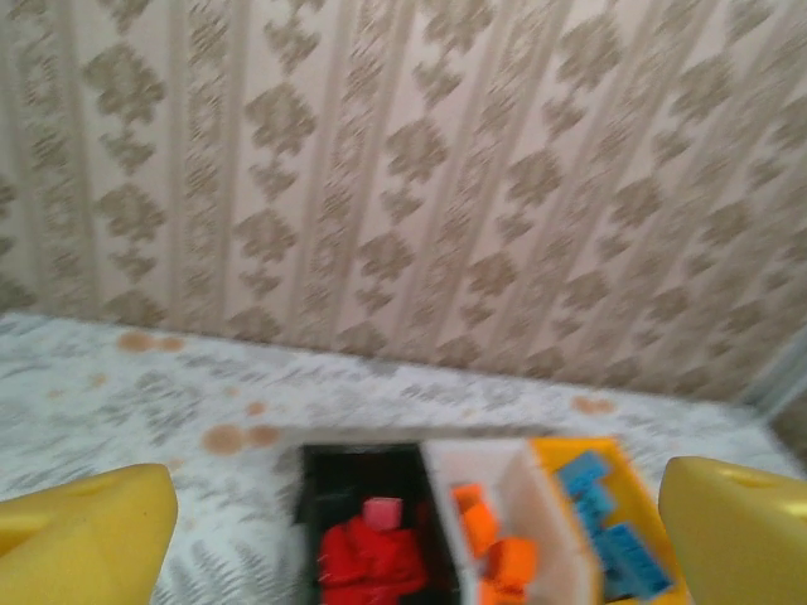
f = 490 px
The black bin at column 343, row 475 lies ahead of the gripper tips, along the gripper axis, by 0.28m.
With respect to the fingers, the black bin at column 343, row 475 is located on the left.
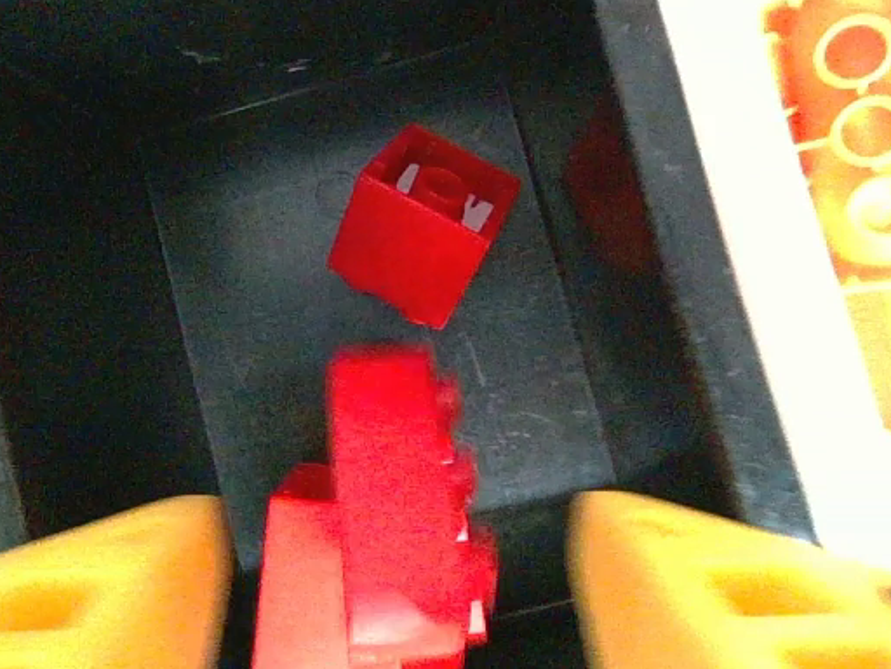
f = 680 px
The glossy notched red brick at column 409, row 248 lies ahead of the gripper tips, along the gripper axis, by 0.07m.
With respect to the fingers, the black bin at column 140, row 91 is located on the left.
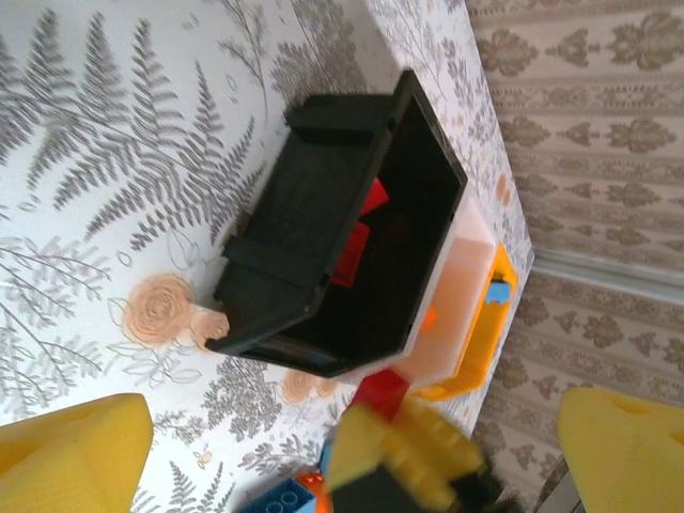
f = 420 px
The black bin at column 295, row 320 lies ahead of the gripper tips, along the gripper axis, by 0.10m.
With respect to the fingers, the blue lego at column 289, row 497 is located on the left.
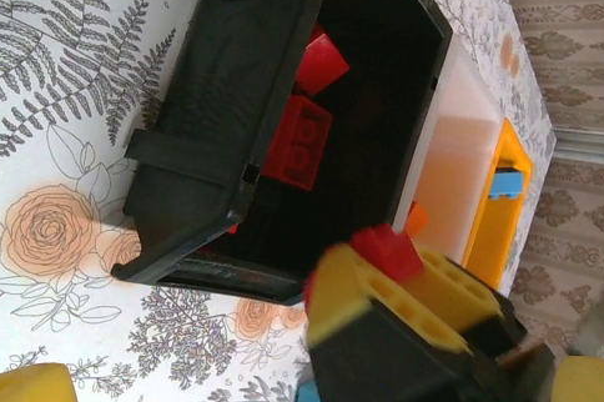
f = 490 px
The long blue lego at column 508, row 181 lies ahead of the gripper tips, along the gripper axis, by 0.33m.
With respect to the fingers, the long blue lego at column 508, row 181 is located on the right.
